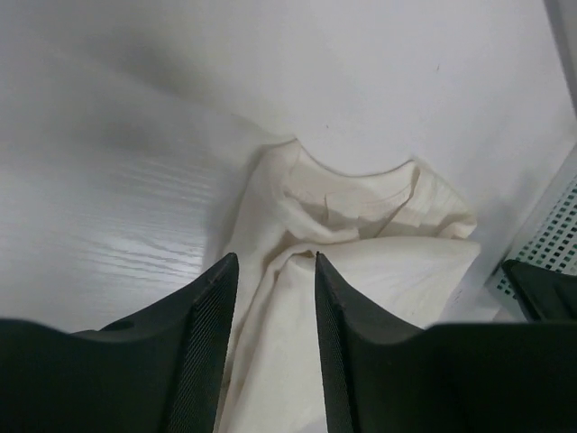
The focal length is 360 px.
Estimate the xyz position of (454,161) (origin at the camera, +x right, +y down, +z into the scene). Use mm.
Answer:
(155, -54, 328)

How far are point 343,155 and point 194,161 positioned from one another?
104 millimetres

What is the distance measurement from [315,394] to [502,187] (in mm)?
331

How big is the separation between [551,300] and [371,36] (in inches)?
11.31

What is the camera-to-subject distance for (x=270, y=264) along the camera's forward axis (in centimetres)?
22.5

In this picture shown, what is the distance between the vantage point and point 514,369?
0.031 m

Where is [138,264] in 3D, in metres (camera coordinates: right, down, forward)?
(-0.076, 0.023, 0.180)

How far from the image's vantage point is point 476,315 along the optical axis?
25.07 inches

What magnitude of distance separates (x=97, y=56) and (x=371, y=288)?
238mm

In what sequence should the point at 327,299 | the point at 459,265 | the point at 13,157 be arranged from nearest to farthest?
the point at 327,299 → the point at 13,157 → the point at 459,265

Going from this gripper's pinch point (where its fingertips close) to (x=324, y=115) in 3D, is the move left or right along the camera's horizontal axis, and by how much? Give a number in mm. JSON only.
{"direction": "right", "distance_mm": 27}

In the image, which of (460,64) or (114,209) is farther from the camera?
(460,64)

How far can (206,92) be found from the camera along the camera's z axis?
16.0 centimetres

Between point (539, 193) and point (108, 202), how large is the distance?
1.951 ft

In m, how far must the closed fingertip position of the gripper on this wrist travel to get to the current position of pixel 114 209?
0.076

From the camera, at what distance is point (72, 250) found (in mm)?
156

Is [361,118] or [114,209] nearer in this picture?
[114,209]

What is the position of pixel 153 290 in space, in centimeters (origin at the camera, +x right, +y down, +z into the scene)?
(-7.4, 3.9, 19.2)

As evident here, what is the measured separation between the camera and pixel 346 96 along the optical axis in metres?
0.212

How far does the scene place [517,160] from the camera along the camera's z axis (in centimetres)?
41.8

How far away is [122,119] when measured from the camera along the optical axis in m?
0.145

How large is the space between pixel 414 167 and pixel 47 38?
251 millimetres

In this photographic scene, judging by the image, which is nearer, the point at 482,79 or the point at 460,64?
the point at 460,64

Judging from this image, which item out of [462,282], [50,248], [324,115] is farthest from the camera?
[462,282]

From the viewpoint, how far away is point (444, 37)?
0.241 metres

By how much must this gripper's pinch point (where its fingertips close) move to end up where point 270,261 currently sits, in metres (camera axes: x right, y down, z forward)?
(-0.006, 0.010, 0.079)

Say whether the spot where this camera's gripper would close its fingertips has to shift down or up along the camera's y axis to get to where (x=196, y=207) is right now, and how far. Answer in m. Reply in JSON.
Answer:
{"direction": "up", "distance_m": 0.023}
